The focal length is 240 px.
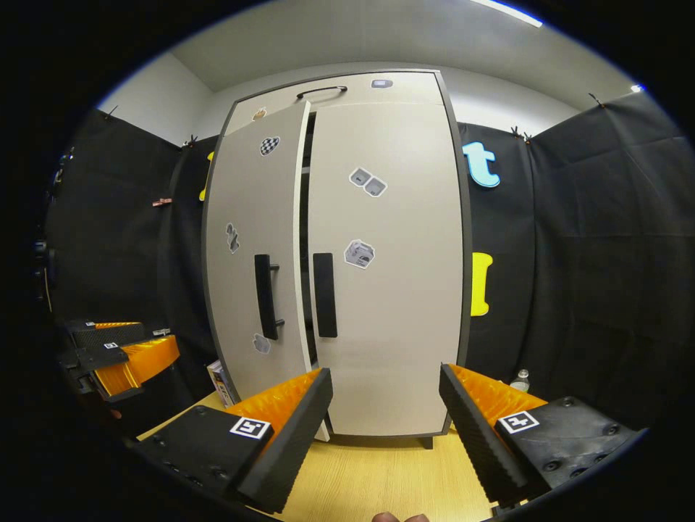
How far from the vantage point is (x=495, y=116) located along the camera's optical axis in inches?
37.90

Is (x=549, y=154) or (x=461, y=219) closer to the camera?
(x=461, y=219)

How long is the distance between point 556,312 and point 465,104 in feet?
4.782

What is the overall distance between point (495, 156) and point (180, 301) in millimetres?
1855

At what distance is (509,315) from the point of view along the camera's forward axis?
3.083 feet

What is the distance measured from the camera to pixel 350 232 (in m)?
0.374

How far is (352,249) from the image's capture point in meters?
0.374

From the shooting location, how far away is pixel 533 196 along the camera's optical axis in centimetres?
92.0

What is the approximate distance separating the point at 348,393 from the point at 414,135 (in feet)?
1.857

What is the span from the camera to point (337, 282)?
15.01 inches

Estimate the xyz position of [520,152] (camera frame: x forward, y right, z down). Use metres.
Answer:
(0.926, 0.972, -0.737)

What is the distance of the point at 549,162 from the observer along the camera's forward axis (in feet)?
2.481

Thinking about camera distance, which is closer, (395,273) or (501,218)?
(395,273)

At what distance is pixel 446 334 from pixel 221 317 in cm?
42.2

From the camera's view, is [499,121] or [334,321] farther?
[499,121]

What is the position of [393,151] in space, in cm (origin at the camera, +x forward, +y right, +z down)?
(35.9, 7.4, -21.8)

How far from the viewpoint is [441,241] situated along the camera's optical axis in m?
0.351
